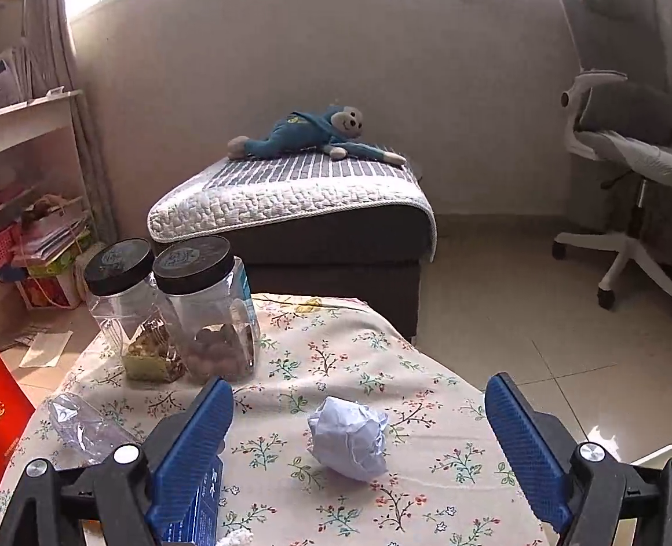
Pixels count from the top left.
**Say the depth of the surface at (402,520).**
25.2 cm

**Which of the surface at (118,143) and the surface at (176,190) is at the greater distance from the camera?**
the surface at (118,143)

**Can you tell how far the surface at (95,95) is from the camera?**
102.0 cm

